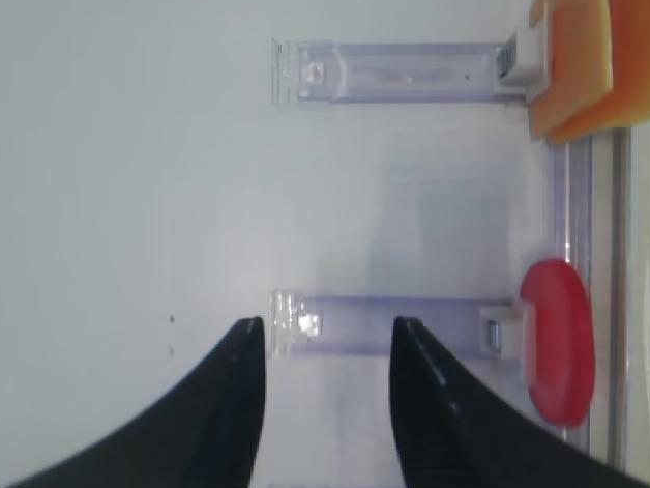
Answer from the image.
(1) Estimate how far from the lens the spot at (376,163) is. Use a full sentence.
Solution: The spot at (376,163) has a depth from the camera of 31.2 cm.
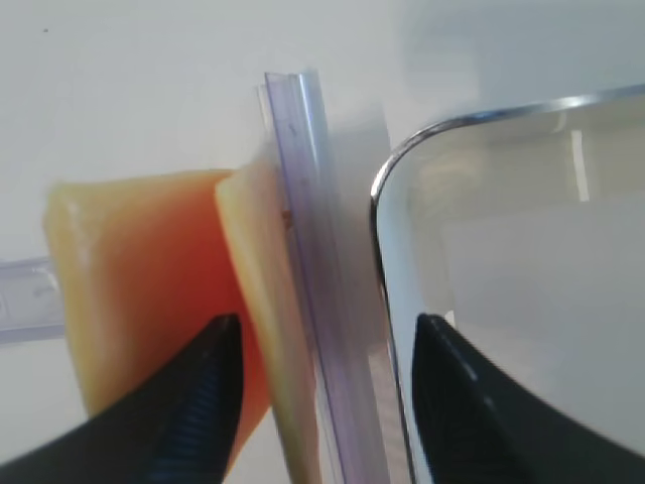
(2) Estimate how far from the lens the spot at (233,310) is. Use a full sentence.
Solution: The spot at (233,310) has a depth from the camera of 14.0 cm.
